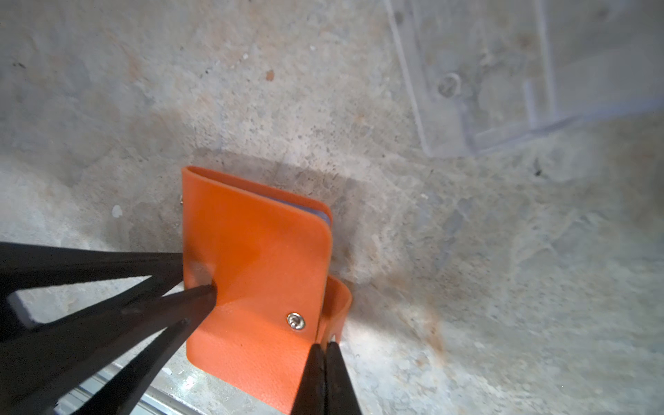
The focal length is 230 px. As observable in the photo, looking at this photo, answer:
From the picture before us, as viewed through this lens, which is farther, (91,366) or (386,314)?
(386,314)

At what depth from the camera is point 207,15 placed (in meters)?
0.092

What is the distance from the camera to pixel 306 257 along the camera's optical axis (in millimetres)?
92

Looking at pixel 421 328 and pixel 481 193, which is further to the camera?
pixel 421 328

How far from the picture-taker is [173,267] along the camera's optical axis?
12.0 cm

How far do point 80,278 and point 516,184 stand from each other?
168mm

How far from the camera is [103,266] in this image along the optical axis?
96 millimetres

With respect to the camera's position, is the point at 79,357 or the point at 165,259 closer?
the point at 79,357

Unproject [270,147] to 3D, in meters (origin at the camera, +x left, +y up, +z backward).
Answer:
(0.022, 0.031, -0.101)

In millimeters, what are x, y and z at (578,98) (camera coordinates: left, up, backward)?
(-78, 36, -71)

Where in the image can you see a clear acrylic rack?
[485,90]

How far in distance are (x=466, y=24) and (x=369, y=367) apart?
0.450 feet

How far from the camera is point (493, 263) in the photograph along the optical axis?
91 mm

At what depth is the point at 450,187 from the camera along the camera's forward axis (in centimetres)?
8.7

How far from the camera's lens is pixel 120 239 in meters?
0.142

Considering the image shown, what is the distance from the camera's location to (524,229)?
8.5cm

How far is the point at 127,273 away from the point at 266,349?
71 mm

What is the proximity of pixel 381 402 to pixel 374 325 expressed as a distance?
0.149ft
